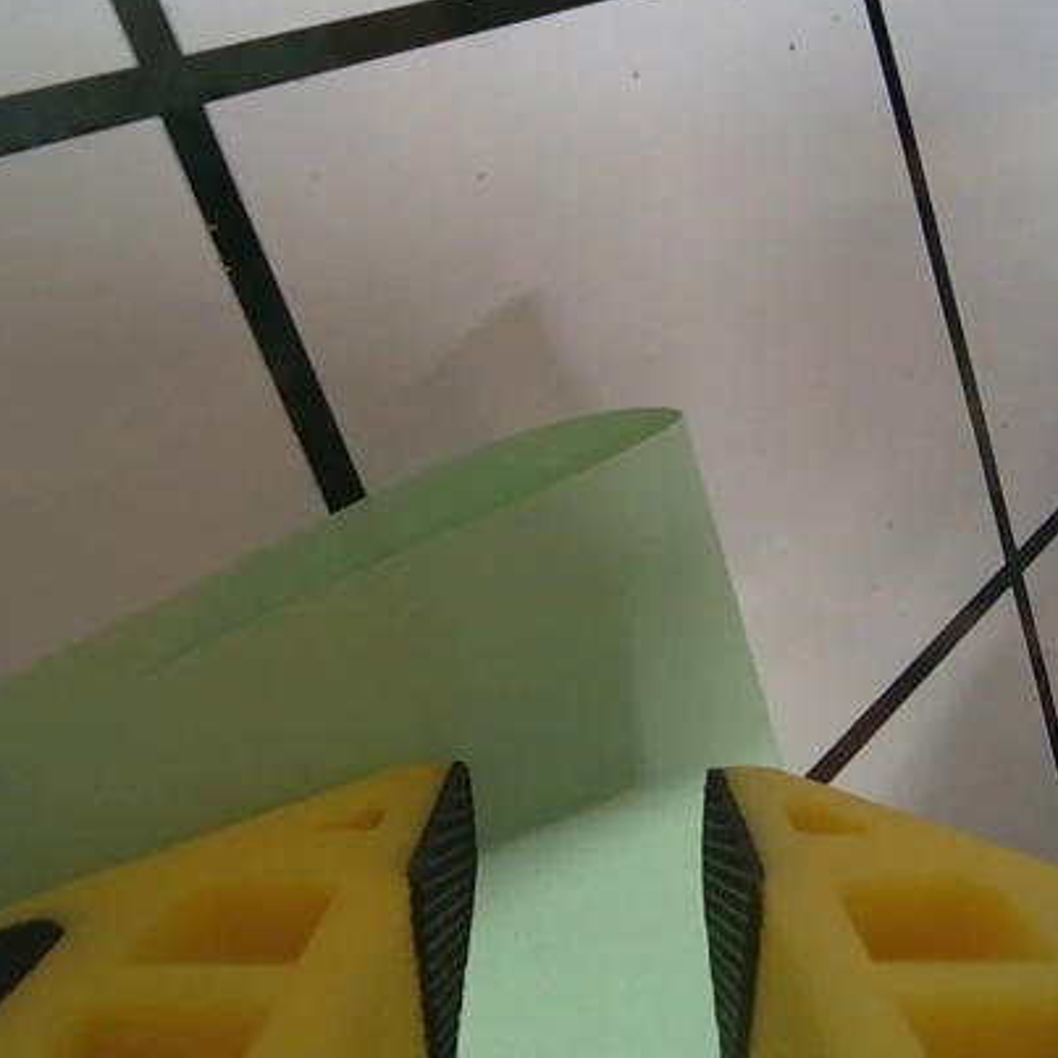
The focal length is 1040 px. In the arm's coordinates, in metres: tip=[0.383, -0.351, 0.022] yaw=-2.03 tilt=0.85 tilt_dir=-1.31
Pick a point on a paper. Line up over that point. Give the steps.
Paper: at (395, 639)
Going straight down, the gripper lands at: (518, 787)
Gap right in the image ≈ -0.013 m
Gap up in the image ≈ 0.016 m
Image right, in the arm's axes = (cos(yaw), sin(yaw)) = (cos(-2.03), sin(-2.03)) = (-0.443, -0.896)
Image up, in the arm's axes = (-sin(yaw), cos(yaw)) = (0.896, -0.443)
Move = gap right × image right + gap up × image up = -0.013 × (-0.443, -0.896) + 0.016 × (0.896, -0.443) = (0.020, 0.005) m
Goal = tip + move = (0.383, -0.351) + (0.020, 0.005) = (0.403, -0.346) m
Distance to move = √(0.020² + 0.005²) = 0.021 m
Already lined up (within 0.02 m)? 0.021 ≥ 0.02, so no
